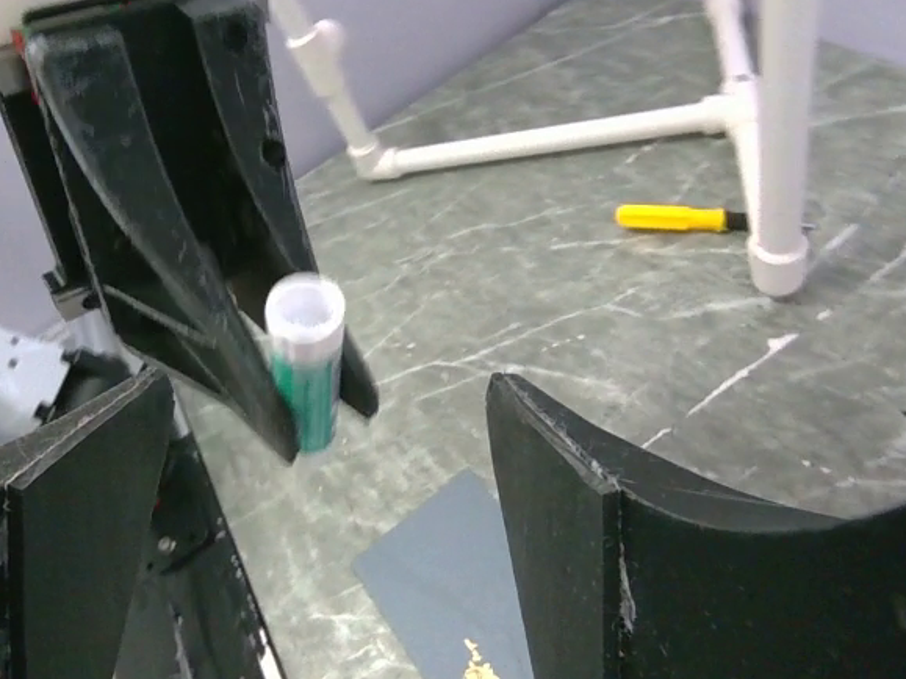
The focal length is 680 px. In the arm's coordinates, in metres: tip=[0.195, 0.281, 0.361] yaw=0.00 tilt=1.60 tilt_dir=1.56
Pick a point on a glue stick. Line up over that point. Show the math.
Glue stick: at (304, 301)
Where the gripper would land: below the image
Gap right in the image ~ -0.009 m
Gap up in the image ~ 0.030 m
Image right, in the arm's axes = (cos(yaw), sin(yaw)) = (cos(0.00), sin(0.00)) = (1.000, 0.000)
Image up, in the arm's axes = (-sin(yaw), cos(yaw)) = (0.000, 1.000)
Move = gap right * image right + gap up * image up = -0.009 * (1.000, 0.000) + 0.030 * (0.000, 1.000) = (-0.009, 0.030) m
Target = tip + move = (0.195, 0.281) + (-0.009, 0.030) = (0.186, 0.311) m
Length of the move = sqrt((-0.009)**2 + 0.030**2) = 0.031 m
Lined up already (within 0.02 m)? 0.031 >= 0.02, so no
